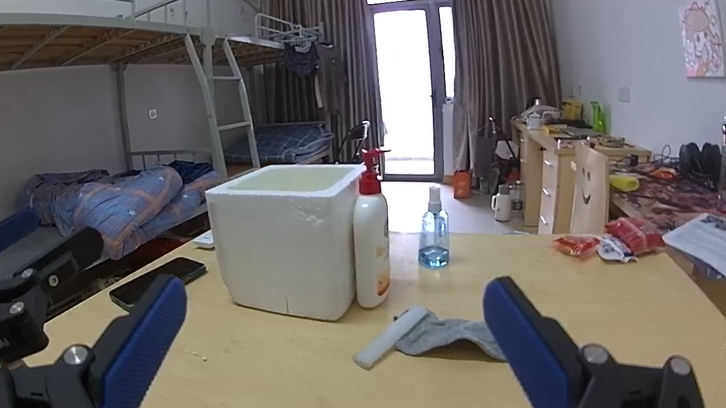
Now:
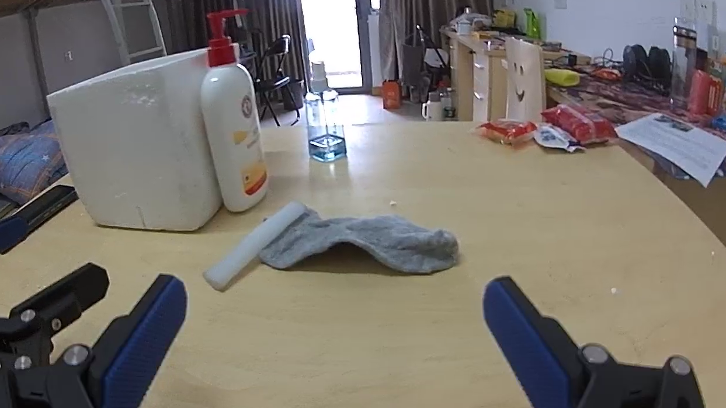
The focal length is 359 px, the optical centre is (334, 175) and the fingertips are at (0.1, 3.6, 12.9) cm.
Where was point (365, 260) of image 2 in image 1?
[473, 351]
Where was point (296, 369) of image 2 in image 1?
out of view
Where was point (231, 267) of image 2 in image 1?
[375, 352]
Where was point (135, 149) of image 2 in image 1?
[294, 254]
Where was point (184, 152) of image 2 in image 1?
[339, 262]
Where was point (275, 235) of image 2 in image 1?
[407, 330]
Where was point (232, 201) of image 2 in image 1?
[365, 299]
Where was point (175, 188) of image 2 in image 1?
[328, 290]
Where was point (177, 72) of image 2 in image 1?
[339, 198]
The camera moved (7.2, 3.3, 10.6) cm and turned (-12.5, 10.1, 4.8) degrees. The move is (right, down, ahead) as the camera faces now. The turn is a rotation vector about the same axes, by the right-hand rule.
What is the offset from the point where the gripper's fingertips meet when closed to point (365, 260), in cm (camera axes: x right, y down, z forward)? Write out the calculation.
Match in image 1: (473, 351)
Lens distortion: too large to triangulate
Estimated depth ≈ 27.5 cm
Right of the camera ≈ 2.4 cm
Down from the camera ≈ 6.7 cm
From the fingertips = (right, down, depth) - fingertips = (2.4, 6.7, 27.5) - (0.1, 3.6, 12.9) = (2.3, 3.1, 14.6) cm
Between the fingers? no
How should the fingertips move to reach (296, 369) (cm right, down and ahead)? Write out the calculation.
Match in image 1: out of view, so can't triangulate
Estimated depth ≈ 18.7 cm
Right of the camera ≈ -2.2 cm
Down from the camera ≈ 11.4 cm
From the fingertips = (right, down, depth) - fingertips = (-2.2, 11.4, 18.7) - (0.1, 3.6, 12.9) = (-2.3, 7.8, 5.8) cm
Between the fingers? no
